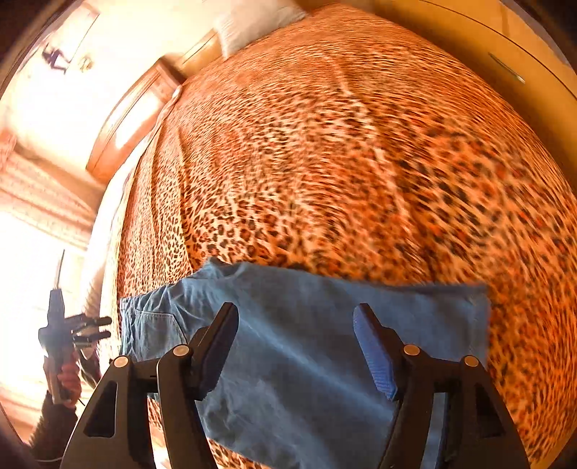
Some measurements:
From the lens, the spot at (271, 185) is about 31.1 cm away.
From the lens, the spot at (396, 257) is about 19.5 cm away.
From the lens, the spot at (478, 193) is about 16.7 cm away.
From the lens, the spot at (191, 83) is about 105.4 cm away.
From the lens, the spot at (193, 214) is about 39.2 cm away.
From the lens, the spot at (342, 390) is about 16.3 cm away.
